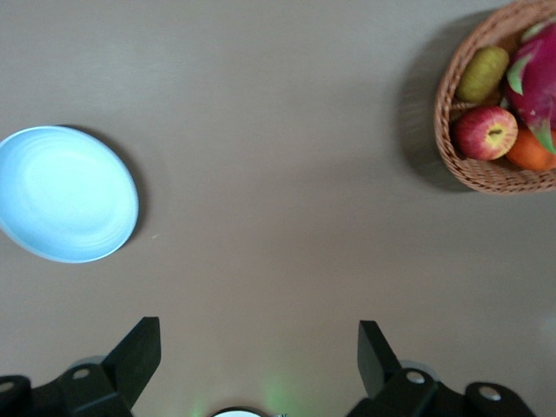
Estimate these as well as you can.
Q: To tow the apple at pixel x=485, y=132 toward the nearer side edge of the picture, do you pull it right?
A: Yes
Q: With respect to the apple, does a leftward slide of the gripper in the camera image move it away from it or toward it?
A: Away from it
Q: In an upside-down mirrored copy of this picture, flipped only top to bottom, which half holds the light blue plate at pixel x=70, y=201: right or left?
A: Left
